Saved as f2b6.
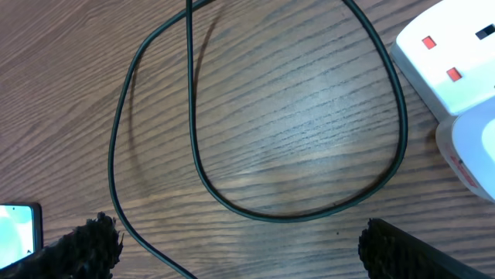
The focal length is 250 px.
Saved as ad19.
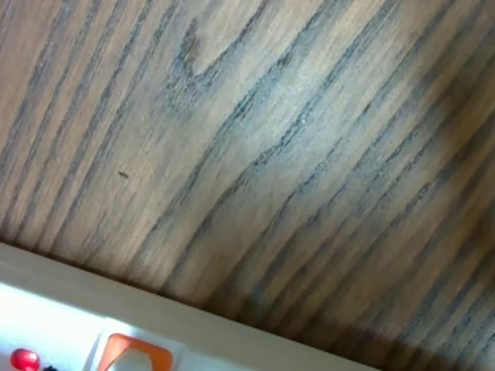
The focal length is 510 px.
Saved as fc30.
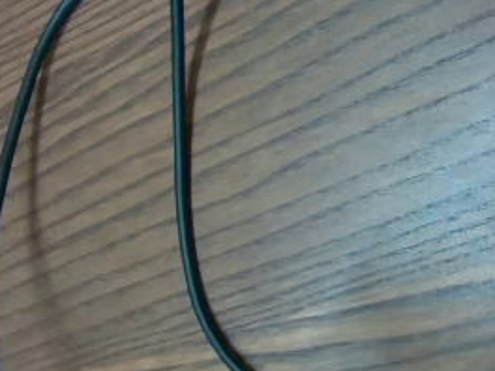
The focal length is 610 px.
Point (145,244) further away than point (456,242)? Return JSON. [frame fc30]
{"answer": true}

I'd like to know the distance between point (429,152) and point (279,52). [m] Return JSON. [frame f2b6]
{"answer_m": 0.124}

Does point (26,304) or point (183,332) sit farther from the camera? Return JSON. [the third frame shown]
{"answer": "point (26,304)"}

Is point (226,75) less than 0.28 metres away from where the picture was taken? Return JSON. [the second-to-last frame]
{"answer": true}

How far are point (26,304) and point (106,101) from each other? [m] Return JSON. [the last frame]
{"answer_m": 0.090}

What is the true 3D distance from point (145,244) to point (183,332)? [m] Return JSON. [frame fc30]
{"answer_m": 0.036}

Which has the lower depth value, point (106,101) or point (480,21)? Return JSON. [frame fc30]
{"answer": "point (480,21)"}

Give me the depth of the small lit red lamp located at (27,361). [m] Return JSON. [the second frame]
{"answer_m": 0.122}

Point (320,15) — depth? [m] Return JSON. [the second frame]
{"answer_m": 0.113}

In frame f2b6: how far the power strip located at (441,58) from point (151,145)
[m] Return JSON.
{"answer_m": 0.229}

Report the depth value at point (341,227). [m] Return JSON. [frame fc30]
{"answer_m": 0.200}

